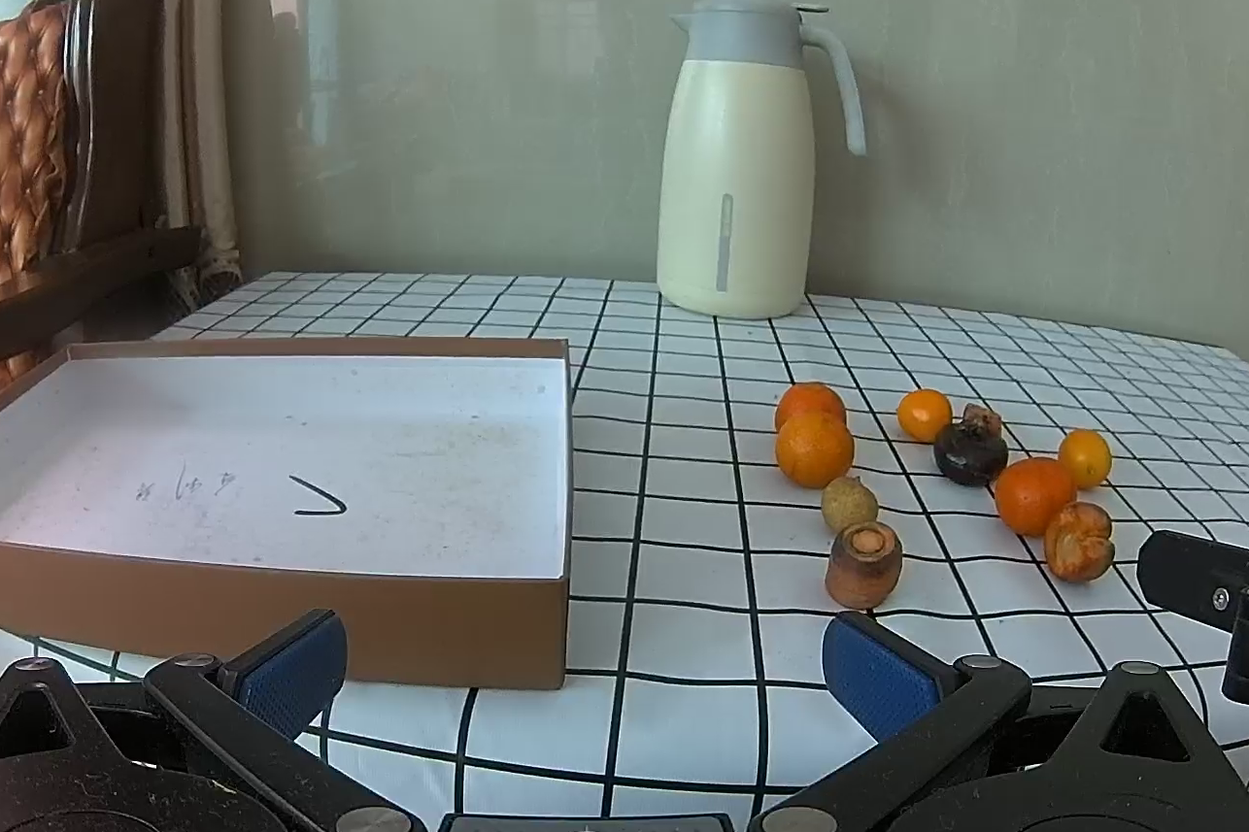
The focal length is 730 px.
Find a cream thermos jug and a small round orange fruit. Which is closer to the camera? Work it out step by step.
Cream thermos jug: pixel (735, 216), depth ≈ 54.9 cm
Small round orange fruit: pixel (817, 443), depth ≈ 33.3 cm
Depths: 33.3 < 54.9
Closer to the camera: small round orange fruit
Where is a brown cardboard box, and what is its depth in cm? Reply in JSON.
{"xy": [152, 496], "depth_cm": 31.4}
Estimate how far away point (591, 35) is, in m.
0.623
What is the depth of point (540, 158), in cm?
68.2
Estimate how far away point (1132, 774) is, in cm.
5.7
